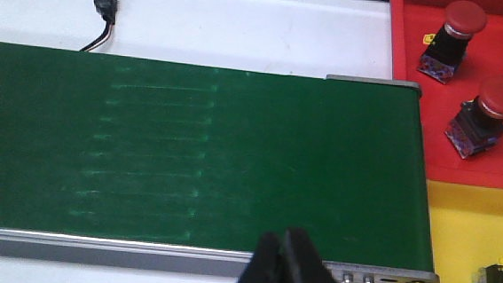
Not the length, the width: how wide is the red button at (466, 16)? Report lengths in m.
0.034 metres wide.
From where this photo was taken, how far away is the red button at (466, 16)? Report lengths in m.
Close to 0.386 metres.
